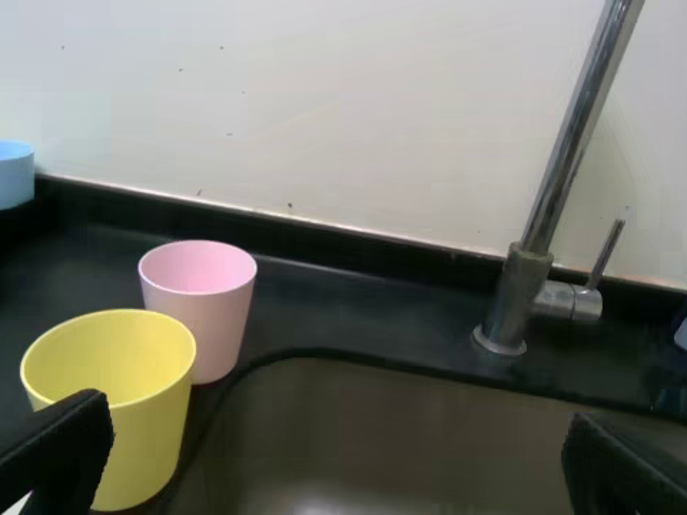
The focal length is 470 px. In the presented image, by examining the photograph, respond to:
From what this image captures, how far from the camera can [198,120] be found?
46.1 cm

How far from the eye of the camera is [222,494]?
28.9 centimetres

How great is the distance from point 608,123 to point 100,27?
47.8 centimetres

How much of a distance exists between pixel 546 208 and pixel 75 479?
361mm

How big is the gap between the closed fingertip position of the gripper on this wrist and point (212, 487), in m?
0.224

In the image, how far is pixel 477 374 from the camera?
0.375 meters

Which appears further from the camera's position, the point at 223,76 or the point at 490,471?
the point at 223,76

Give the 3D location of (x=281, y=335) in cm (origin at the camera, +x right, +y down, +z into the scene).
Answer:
(-5.1, 6.4, 38.2)

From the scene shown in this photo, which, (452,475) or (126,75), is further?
(126,75)

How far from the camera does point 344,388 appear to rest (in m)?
0.373

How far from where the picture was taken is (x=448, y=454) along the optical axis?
376 millimetres

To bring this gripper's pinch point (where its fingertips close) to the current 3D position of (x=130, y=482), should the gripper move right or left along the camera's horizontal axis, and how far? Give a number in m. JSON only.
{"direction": "left", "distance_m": 0.101}

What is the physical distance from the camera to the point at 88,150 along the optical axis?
0.482 meters

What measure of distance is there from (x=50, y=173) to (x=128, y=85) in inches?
5.34

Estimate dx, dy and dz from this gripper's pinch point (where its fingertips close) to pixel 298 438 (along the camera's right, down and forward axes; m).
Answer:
(-0.033, 0.102, 0.257)

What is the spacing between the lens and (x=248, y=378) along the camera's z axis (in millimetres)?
336

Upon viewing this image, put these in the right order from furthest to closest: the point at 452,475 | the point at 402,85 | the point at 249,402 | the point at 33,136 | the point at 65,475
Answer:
the point at 33,136, the point at 402,85, the point at 452,475, the point at 249,402, the point at 65,475

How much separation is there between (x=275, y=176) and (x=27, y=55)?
0.264 metres

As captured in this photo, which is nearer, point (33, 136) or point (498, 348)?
point (498, 348)

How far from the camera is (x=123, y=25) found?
43.0cm

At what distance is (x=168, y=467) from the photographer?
0.785ft

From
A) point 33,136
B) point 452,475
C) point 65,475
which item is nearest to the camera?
point 65,475

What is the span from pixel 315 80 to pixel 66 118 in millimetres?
258

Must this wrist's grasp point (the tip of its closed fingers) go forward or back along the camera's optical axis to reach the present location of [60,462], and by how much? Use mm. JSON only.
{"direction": "back", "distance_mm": 19}

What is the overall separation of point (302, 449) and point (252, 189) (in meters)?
0.262

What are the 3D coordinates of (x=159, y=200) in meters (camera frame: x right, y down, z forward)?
(-0.190, -0.058, 0.481)

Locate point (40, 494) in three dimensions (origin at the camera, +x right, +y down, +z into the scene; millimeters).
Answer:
(-49, 39, 75)
